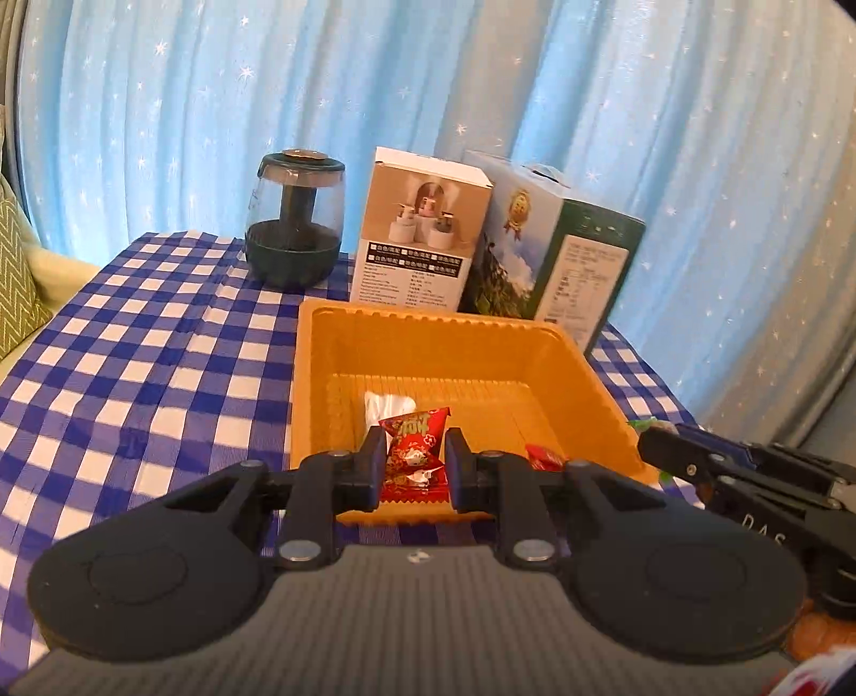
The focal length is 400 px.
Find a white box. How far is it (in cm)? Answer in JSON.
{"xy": [423, 231], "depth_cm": 43.6}
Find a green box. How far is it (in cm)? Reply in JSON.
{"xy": [557, 263], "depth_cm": 38.9}
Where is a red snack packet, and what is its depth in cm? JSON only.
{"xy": [415, 447], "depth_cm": 14.0}
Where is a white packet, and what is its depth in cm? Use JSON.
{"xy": [388, 405], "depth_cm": 31.9}
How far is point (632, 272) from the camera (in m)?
0.757
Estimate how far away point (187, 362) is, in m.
0.334
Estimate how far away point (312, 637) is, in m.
0.041
